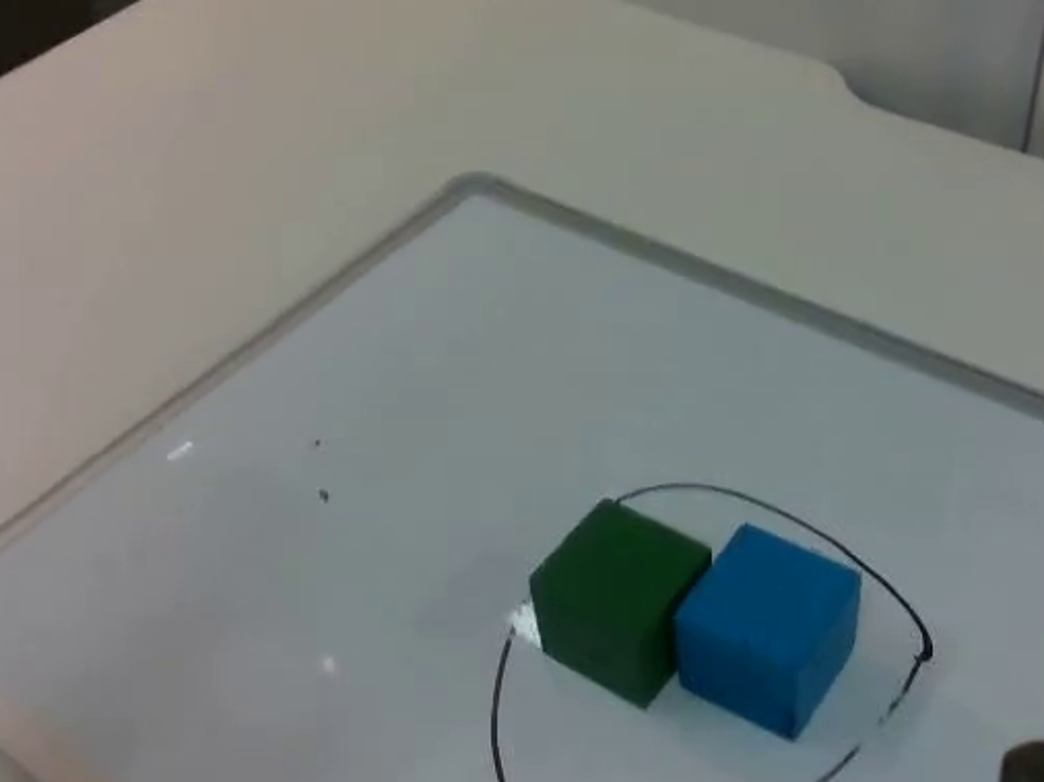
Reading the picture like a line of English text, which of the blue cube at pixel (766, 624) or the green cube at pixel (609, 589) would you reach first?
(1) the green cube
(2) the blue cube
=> 1
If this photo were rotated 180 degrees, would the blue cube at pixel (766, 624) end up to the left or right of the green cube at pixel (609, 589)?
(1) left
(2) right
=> 1
